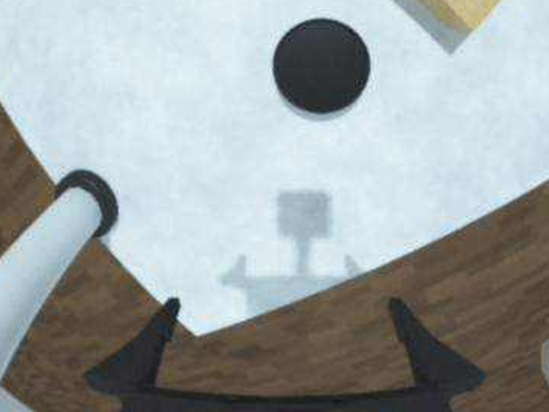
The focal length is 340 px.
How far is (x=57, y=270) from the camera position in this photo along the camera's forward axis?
0.946 feet

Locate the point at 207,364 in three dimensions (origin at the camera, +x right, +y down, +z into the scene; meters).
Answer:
(-0.390, 0.894, 1.773)

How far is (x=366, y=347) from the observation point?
1.610 meters

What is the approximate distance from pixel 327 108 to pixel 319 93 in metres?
0.015

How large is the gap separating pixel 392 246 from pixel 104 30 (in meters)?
0.408

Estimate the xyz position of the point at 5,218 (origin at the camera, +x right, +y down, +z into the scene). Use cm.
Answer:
(-137.3, 7.8, 137.4)

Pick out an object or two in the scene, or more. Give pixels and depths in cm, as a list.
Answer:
- can [321, 65]: 26.7 cm

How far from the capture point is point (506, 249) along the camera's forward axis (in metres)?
1.253

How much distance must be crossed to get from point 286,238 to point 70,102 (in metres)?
0.300

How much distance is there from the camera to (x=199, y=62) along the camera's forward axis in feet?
1.002

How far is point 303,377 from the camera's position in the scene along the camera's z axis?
1776mm

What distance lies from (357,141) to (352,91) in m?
0.069

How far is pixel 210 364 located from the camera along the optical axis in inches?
69.69

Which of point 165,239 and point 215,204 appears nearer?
point 215,204

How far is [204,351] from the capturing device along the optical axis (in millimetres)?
1702

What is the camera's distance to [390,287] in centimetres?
138.6
